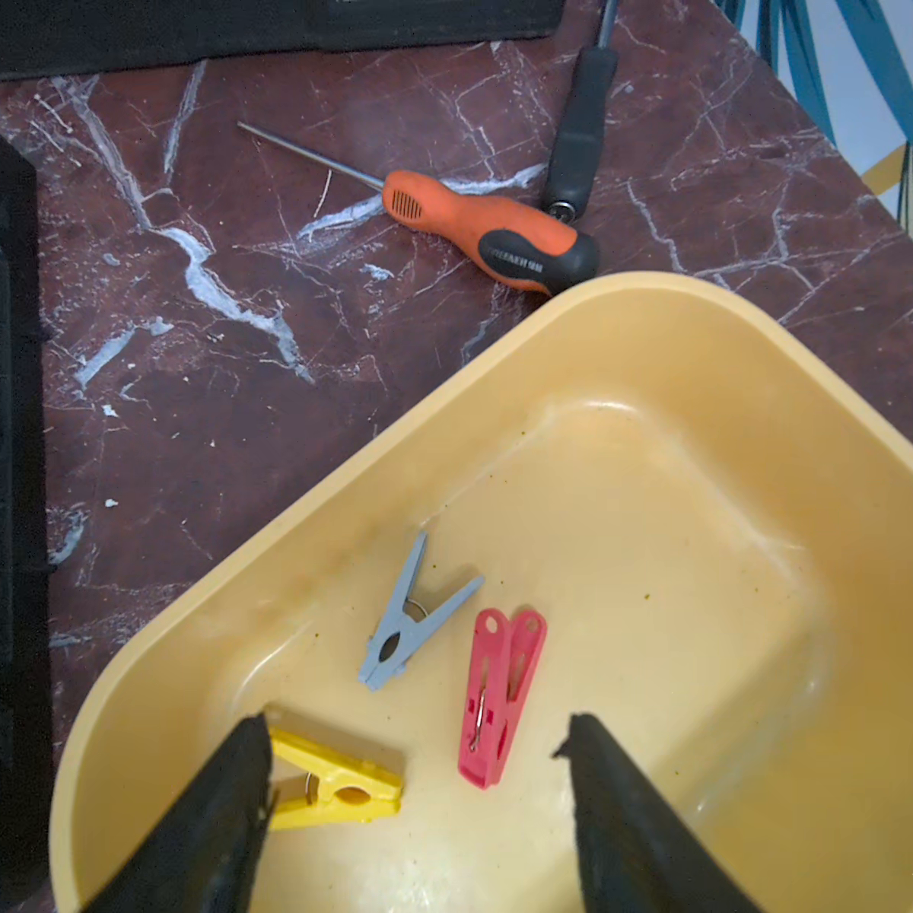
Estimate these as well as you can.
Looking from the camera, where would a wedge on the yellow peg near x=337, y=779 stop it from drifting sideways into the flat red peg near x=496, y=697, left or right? right
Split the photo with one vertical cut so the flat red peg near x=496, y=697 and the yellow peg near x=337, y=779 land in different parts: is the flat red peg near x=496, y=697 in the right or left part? right
